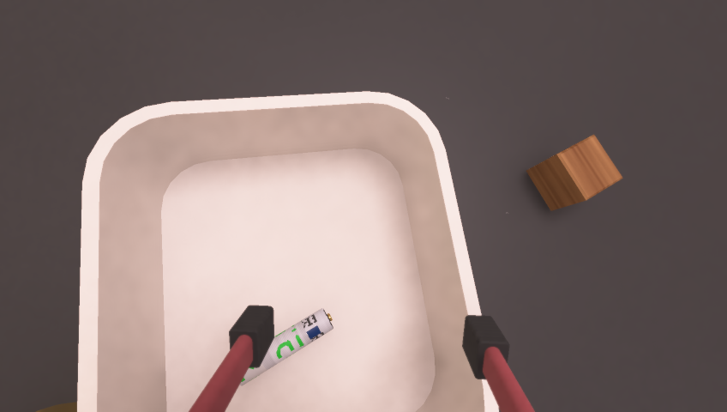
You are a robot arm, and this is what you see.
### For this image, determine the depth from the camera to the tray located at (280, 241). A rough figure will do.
Maybe 16 cm.

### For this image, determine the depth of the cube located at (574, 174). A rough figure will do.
Maybe 16 cm.

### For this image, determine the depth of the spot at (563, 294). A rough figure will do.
Maybe 18 cm.

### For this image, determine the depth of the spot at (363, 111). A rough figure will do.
Maybe 14 cm.

